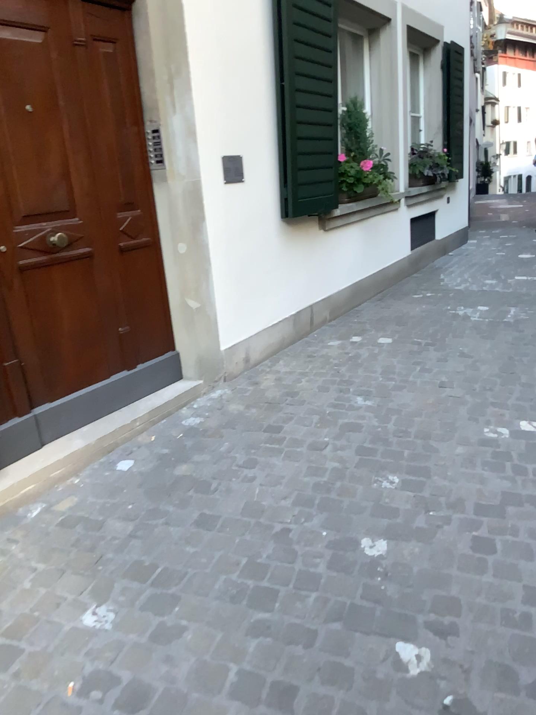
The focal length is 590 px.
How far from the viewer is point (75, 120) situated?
2.65 meters

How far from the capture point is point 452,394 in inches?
126

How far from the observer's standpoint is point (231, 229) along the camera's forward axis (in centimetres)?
347

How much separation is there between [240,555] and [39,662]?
26.3 inches

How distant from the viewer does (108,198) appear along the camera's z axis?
9.45 feet

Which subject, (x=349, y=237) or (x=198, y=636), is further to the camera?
(x=349, y=237)

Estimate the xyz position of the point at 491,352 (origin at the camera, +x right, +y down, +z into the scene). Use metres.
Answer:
(1.44, 0.01, 3.79)

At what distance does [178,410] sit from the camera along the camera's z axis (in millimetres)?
3135

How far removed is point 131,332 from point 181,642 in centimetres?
178

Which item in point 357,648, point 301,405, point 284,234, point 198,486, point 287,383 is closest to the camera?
point 357,648

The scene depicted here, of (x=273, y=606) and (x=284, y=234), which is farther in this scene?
(x=284, y=234)

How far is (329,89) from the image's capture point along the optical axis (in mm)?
4102

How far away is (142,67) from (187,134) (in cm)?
37

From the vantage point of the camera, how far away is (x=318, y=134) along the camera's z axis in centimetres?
408

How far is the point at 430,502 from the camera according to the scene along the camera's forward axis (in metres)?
2.23

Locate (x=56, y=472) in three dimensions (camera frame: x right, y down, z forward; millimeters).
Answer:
(-896, 519, 2514)

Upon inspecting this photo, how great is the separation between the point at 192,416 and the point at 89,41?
1827mm

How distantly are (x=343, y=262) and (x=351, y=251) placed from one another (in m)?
0.19

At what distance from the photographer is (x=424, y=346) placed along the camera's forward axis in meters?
3.97

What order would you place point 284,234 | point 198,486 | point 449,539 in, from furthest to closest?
1. point 284,234
2. point 198,486
3. point 449,539

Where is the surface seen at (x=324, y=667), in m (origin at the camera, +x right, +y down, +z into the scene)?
(0.15, 0.83, 1.55)

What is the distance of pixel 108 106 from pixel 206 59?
25.5 inches

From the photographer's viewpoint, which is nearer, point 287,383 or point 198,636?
point 198,636
